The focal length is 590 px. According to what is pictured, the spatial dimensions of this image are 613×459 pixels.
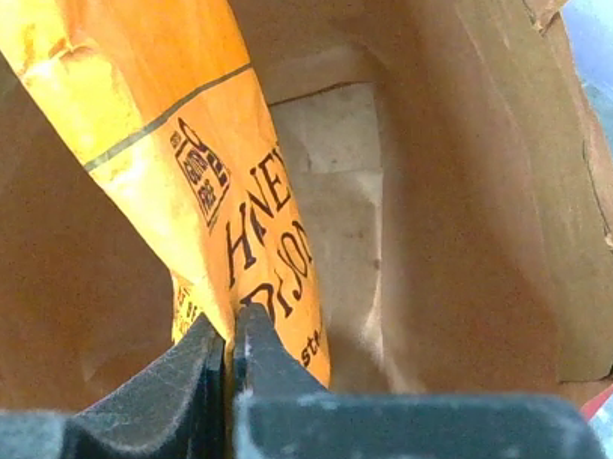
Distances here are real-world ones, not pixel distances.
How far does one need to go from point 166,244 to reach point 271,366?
3.1cm

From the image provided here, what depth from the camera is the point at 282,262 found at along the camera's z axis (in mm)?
161

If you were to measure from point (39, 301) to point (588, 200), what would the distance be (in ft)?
0.728

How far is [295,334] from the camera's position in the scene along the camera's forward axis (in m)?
0.161

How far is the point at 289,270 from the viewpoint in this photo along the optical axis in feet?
0.541

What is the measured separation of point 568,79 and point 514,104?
2.8 cm

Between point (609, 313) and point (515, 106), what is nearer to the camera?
point (609, 313)

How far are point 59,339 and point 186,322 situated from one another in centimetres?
16.9

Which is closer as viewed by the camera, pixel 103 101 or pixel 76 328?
pixel 103 101

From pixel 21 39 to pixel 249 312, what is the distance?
0.070 meters

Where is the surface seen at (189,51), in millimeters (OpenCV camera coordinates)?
(-27, -40, 132)

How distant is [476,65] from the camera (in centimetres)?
22.9

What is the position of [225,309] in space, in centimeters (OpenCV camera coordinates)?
(-1.7, 1.6, 11.9)

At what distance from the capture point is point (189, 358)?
0.100m

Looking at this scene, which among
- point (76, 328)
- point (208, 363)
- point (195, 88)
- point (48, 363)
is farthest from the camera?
point (76, 328)

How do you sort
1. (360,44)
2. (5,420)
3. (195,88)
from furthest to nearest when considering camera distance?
(360,44) > (195,88) > (5,420)

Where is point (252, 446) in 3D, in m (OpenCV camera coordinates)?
(-0.003, 0.012, 0.032)

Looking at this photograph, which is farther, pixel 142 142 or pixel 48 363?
pixel 48 363

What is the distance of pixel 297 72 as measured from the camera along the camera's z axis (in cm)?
34.6

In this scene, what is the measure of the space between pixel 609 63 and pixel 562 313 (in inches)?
13.22

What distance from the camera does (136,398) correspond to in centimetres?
8.2

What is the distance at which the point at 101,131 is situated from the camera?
0.100m

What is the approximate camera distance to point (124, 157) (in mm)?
102
